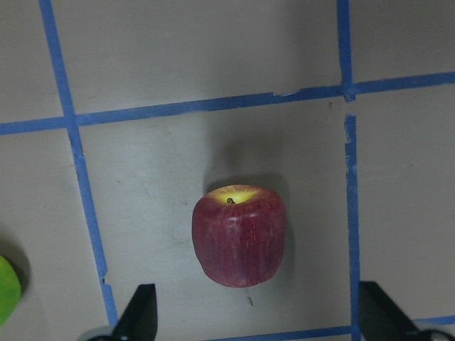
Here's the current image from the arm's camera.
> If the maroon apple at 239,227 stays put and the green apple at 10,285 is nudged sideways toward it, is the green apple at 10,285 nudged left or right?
right
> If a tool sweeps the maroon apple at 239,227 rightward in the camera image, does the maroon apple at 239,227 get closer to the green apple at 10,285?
no
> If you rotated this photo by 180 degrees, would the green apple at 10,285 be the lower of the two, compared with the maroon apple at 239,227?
no
